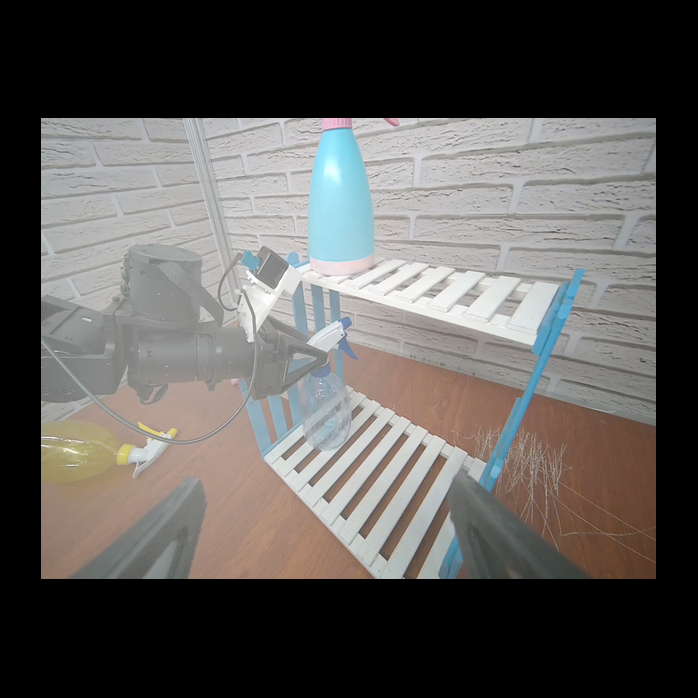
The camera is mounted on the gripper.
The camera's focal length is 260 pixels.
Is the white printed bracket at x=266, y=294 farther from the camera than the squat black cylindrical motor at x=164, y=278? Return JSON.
{"result": true}

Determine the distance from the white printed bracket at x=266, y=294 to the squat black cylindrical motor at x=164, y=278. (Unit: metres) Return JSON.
{"result_m": 0.095}

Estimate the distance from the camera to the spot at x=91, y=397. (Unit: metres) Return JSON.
{"result_m": 0.203}

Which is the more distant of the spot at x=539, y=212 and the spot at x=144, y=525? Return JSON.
{"result": "spot at x=539, y=212"}

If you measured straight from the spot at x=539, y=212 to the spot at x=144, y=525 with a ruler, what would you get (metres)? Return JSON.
{"result_m": 0.598}

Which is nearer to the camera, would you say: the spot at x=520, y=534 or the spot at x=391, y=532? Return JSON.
{"result": "spot at x=520, y=534"}

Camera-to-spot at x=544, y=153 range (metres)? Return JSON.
{"result_m": 0.424}

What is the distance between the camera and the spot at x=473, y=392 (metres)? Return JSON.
{"result_m": 0.561}

